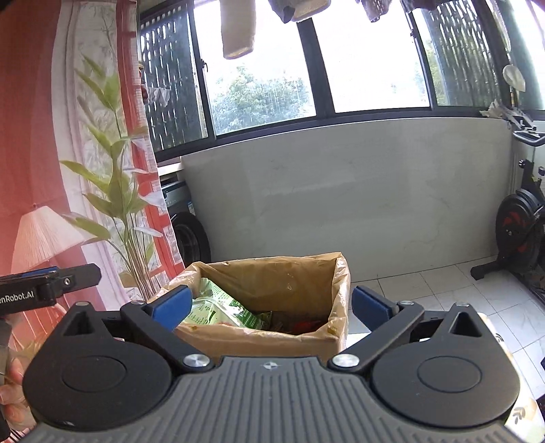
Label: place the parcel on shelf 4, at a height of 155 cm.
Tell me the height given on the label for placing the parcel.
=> The label gives a height of 155 cm.
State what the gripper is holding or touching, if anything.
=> The gripper isn't holding anything that can be seen.
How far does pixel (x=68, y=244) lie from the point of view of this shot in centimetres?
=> 47.9
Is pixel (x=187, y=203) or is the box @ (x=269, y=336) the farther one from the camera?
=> pixel (x=187, y=203)
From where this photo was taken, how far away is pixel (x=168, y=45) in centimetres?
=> 143.2
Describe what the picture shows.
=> Two black gripper jaws are in front of an open cardboard box with a green packet inside, in a bright room with large windows, a patterned curtain, a tiled floor and an exercise bike.
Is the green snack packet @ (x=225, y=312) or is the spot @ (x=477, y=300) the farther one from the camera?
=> spot @ (x=477, y=300)
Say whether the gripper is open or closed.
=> Open, with a gap between the jaws.
